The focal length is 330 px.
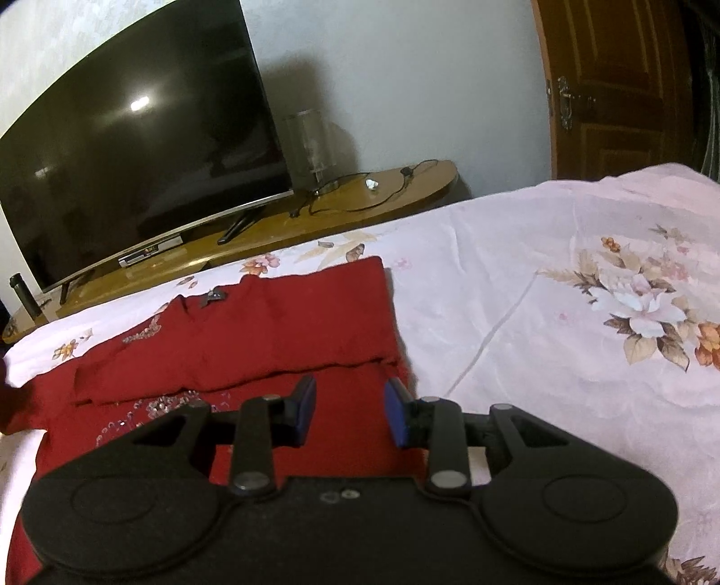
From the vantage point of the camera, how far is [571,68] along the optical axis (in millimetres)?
725

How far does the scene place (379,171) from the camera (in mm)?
1092

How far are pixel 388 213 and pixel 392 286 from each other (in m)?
0.479

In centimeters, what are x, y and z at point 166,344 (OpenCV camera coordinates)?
(-21.6, 4.4, 35.4)

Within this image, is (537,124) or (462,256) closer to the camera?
(462,256)

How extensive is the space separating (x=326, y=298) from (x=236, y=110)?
0.714 metres

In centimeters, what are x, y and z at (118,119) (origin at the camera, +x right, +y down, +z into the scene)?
(-68.0, -55.2, 69.8)

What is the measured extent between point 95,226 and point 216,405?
1013 millimetres

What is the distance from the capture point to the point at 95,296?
2.862 ft

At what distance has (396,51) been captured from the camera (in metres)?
0.866

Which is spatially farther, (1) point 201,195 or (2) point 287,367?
(1) point 201,195

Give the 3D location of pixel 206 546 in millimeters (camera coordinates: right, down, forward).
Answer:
(-22, 37, 38)

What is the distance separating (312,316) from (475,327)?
16.0 centimetres

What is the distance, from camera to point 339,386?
0.864ft

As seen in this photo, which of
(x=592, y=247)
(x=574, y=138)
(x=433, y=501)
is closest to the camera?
(x=433, y=501)

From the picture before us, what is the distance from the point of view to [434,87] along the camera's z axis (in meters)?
0.941

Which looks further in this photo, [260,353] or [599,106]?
[599,106]

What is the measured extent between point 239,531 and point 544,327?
0.297 metres

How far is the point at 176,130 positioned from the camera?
2.488 ft

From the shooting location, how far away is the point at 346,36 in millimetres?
834

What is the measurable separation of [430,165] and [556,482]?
114.9 cm

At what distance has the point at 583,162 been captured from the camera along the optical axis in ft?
3.026

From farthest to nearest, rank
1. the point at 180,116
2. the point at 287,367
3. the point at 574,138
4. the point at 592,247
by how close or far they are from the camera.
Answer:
1. the point at 574,138
2. the point at 180,116
3. the point at 592,247
4. the point at 287,367
